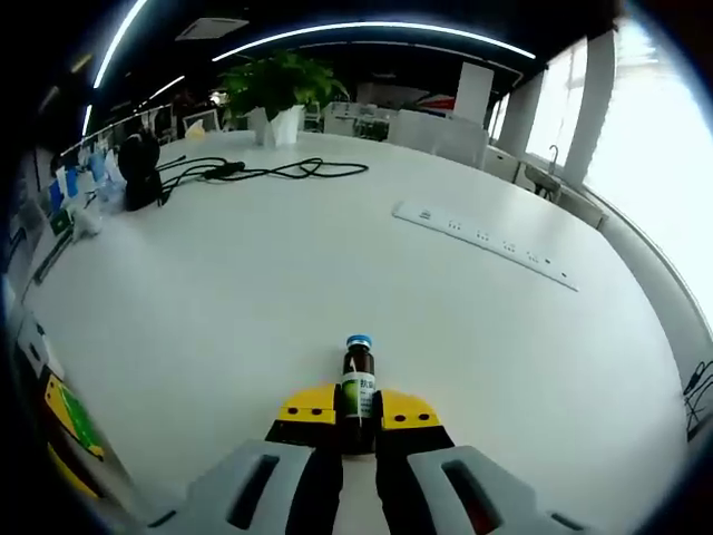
Distance from point 408,96 to the white table at 279,279 in centimeters? Round it.
Answer:
roughly 574 cm
how far is the small brown medicine bottle at 358,378 from the potted plant at 273,87 in real life
Use centimeters. Round it.
Answer:
Close to 67 cm.
What depth would a depth sensor at the camera report for the potted plant at 273,87 in centimeters? Round it.
Answer:
I'd estimate 43 cm.
For this photo, is the small brown medicine bottle at 358,378 or the white table at 279,279 closer to the camera?
Answer:
The small brown medicine bottle is nearer.
If you stretched a string from the white power strip at 485,232 straight to point 500,240, how long would it be in centimeters? Round it.
Answer:
approx 3 cm
